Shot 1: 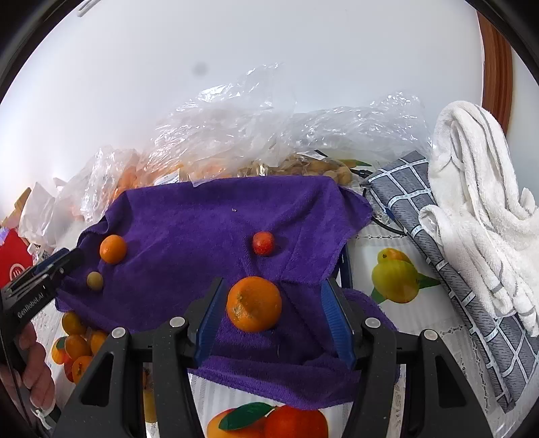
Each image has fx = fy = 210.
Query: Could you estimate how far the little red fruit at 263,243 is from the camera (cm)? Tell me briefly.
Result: Somewhere near 19 cm.
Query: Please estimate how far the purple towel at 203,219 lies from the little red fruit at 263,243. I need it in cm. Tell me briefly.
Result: That's roughly 10 cm.
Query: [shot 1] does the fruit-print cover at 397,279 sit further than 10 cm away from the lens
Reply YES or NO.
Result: YES
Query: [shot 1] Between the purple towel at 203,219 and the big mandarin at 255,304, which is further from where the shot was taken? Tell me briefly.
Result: The purple towel is the farther one.
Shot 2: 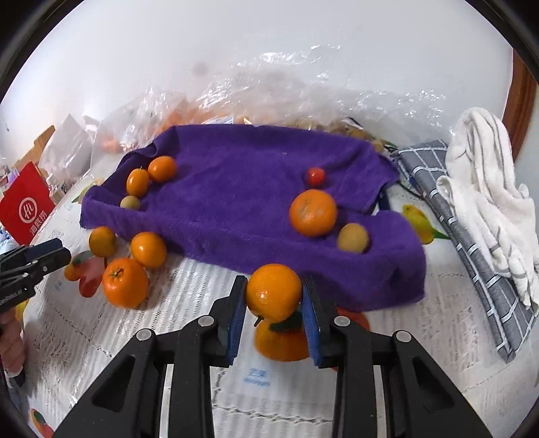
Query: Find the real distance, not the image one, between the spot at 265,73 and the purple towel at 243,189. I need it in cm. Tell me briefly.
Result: It's about 23 cm.
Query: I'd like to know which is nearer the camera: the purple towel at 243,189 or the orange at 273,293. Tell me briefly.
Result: Going with the orange.
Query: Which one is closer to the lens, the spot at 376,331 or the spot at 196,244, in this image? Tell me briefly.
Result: The spot at 376,331 is nearer the lens.
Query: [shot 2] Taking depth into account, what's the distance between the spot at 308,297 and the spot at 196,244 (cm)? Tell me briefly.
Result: It's about 10 cm.
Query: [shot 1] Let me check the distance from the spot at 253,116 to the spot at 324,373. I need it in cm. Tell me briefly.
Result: I'd say 30 cm.
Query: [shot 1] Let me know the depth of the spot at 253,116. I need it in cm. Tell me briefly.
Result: I'd estimate 26 cm.
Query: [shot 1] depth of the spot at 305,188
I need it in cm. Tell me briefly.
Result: Roughly 23 cm from the viewpoint.
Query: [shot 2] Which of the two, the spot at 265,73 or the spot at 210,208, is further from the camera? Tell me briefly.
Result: The spot at 265,73 lies farther out.
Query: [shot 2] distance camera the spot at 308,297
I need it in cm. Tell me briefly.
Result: Depth: 10 cm.
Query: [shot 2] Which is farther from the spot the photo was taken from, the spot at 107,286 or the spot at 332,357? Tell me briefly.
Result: It's the spot at 107,286.
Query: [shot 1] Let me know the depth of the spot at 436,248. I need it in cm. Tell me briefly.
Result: 15 cm, roughly.
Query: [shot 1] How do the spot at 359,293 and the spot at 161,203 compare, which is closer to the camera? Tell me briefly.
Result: The spot at 359,293 is closest.
